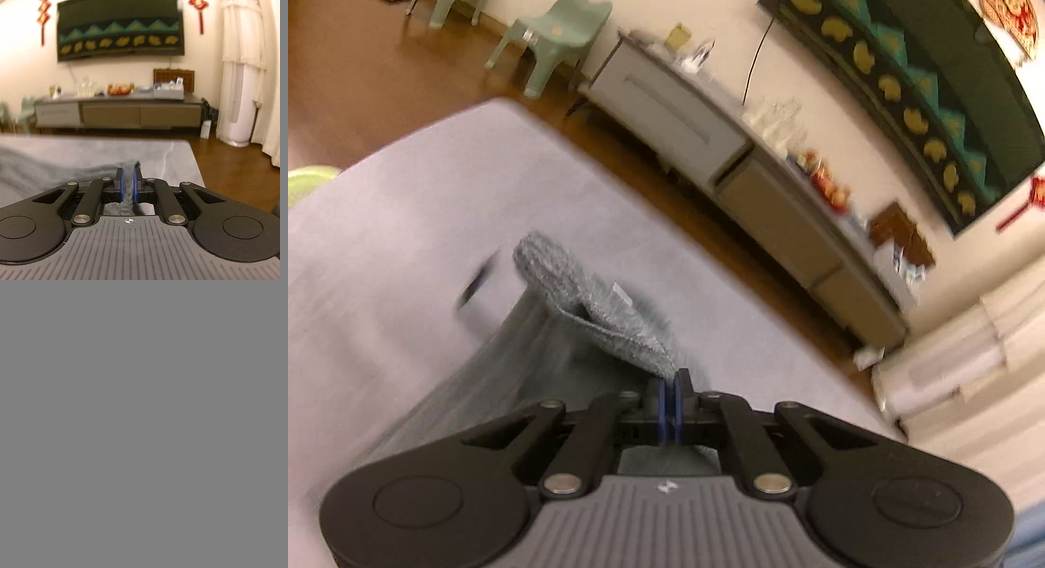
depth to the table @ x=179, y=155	49 cm
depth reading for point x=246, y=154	133 cm
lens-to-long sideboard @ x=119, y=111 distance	145 cm
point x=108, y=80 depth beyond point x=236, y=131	36 cm
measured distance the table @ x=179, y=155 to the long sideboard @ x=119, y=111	106 cm
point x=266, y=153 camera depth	118 cm
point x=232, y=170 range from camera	114 cm
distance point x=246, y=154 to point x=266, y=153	22 cm
